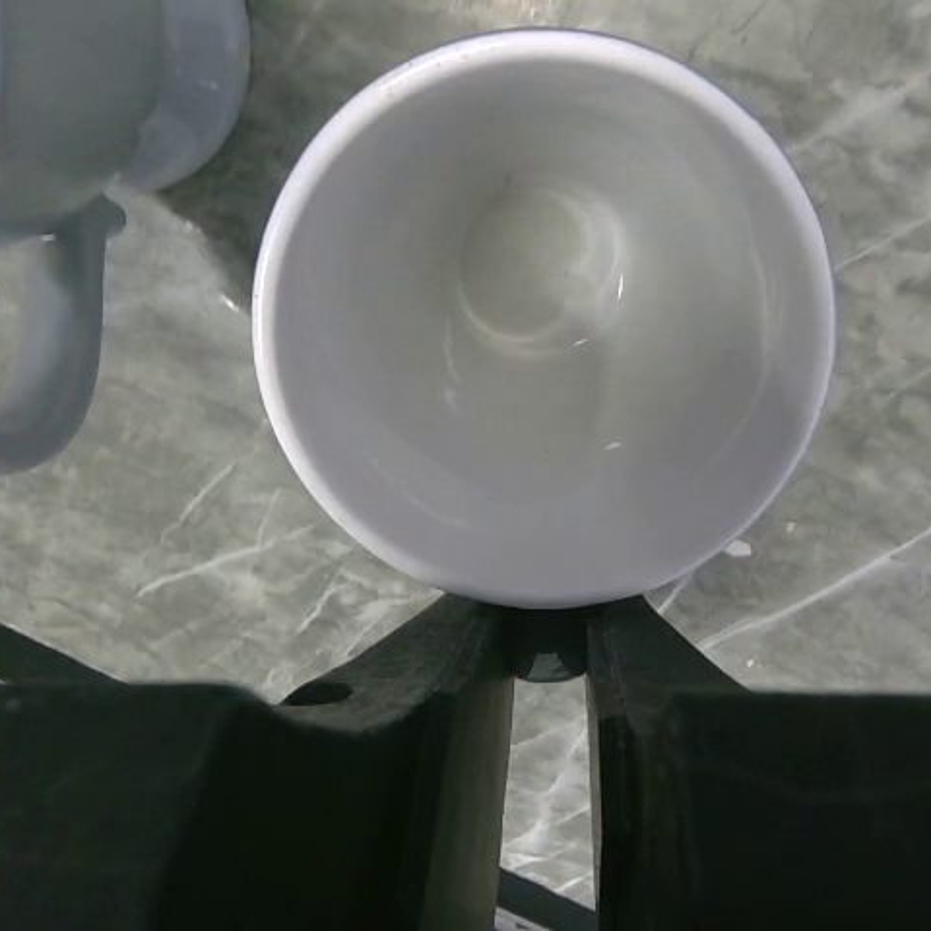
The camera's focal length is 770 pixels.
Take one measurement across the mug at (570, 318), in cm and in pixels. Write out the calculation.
True span ≈ 6.7 cm
Edges: (255, 318), (834, 318)
Span in the image = 834 - 255 = 579 px
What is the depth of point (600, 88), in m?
0.085
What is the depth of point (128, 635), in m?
0.210
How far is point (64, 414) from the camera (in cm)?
12.1
